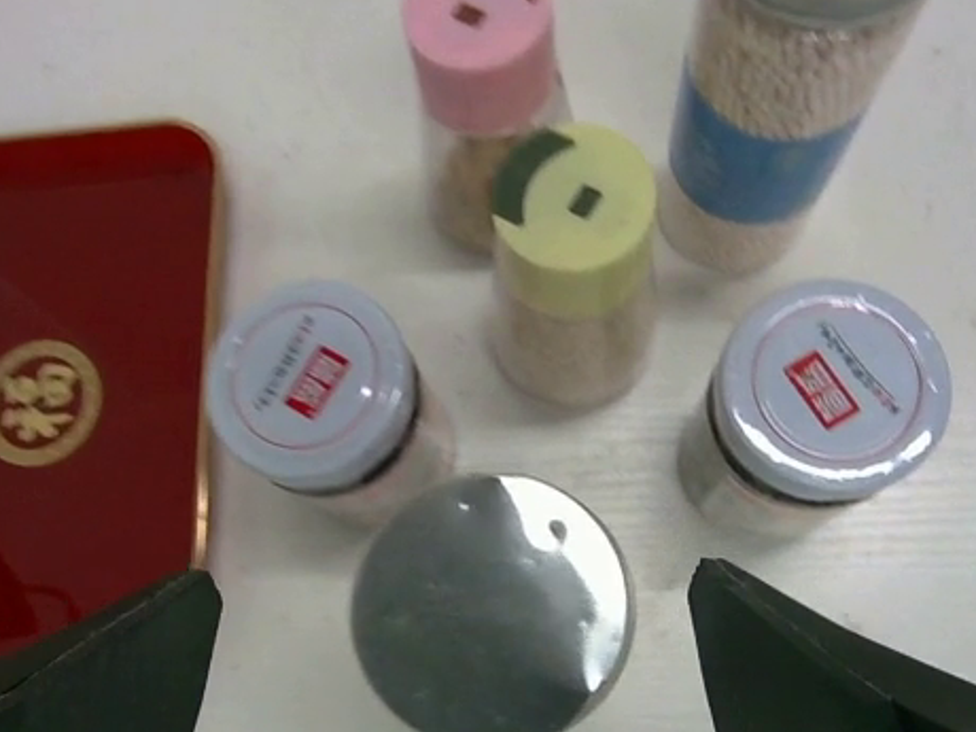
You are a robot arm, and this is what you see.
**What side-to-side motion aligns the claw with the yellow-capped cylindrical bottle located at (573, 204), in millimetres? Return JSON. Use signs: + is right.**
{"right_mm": 32}

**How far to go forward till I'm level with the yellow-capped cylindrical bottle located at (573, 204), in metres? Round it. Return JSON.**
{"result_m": 0.13}

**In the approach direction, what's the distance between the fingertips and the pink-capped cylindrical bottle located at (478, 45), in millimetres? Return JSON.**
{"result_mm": 175}

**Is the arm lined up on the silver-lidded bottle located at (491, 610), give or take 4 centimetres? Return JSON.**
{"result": true}

